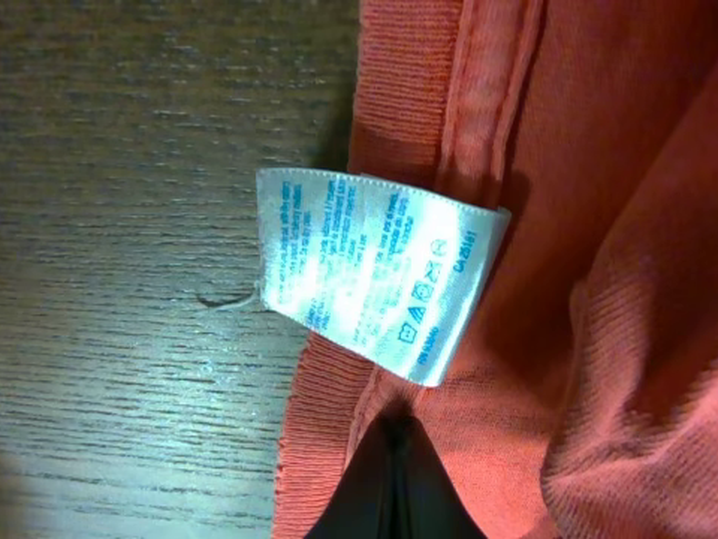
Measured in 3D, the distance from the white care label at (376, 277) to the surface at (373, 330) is 10 millimetres.
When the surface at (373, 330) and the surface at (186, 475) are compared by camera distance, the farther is the surface at (186, 475).
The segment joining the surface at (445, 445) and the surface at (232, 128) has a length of 71 millimetres.
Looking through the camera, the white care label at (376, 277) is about 81 millimetres away.
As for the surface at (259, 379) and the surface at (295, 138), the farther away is the surface at (259, 379).
